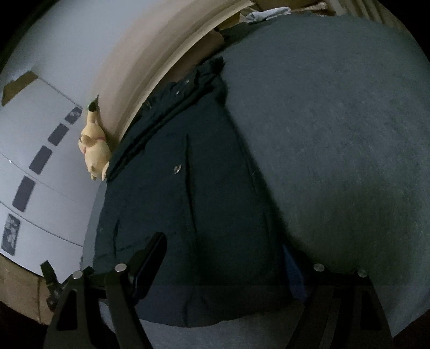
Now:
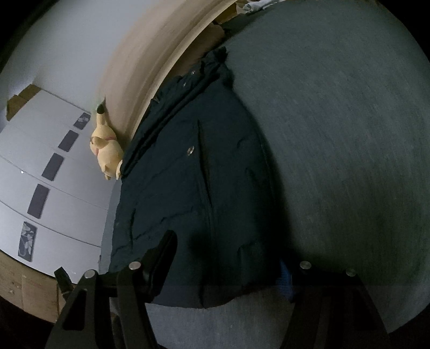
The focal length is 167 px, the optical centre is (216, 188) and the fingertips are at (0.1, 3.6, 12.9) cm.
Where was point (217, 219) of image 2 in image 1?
[200, 244]
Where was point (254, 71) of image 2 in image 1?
[249, 88]
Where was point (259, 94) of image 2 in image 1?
[251, 115]
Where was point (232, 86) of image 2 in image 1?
[225, 102]
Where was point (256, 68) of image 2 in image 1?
[251, 84]
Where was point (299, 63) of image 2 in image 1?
[297, 85]
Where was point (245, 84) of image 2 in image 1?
[239, 101]
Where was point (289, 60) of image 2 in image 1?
[286, 80]
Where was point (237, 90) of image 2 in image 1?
[230, 107]
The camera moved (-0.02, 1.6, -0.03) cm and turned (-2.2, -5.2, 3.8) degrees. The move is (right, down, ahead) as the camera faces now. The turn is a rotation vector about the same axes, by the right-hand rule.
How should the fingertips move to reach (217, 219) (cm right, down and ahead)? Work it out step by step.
Match in image 1: (200, 244)
Lens distortion: too large to triangulate
Estimated depth ≈ 13.9 cm
Right of the camera = (x − centre x) × depth ÷ focal length = (217 − 216) × 13.9 ÷ 167 = 0.1 cm
Down from the camera = (y − centre y) × depth ÷ focal length = (219 − 188) × 13.9 ÷ 167 = 2.6 cm
Offset = (right, down, depth) − fingertips = (0.1, 2.6, 13.9) − (0.1, 3.6, 12.9) = (0.0, -1.0, 1.0) cm
Between the fingers? maybe
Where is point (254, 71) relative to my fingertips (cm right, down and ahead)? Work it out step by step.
Match in image 1: (249, 88)
Lens distortion: too large to triangulate
Estimated depth ≈ 19.3 cm
Right of the camera ≈ 5.6 cm
Down from the camera ≈ -17.2 cm
Offset = (right, down, depth) − fingertips = (5.6, -17.2, 19.3) − (0.1, 3.6, 12.9) = (5.5, -20.8, 6.4) cm
Between the fingers? no
